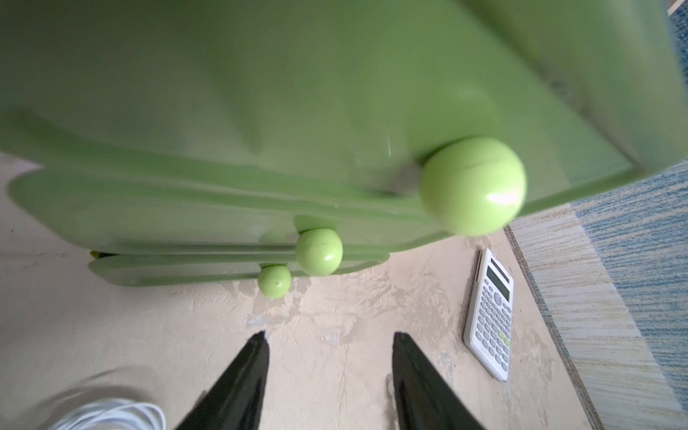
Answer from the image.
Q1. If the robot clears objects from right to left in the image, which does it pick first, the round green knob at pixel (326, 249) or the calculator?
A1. the calculator

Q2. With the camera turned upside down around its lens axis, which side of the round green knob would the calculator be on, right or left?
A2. left

